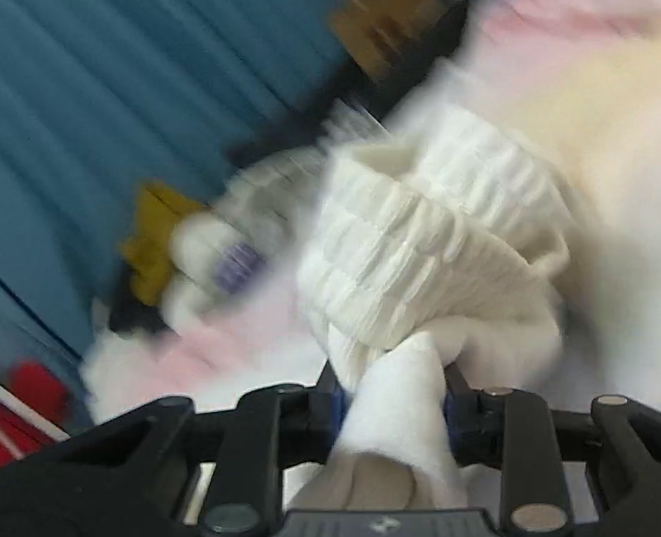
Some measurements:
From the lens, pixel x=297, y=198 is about 113cm away.
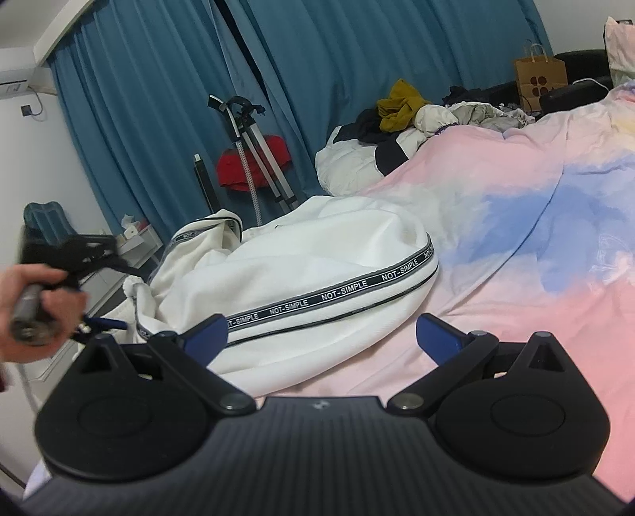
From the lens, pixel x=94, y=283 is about 113cm away.
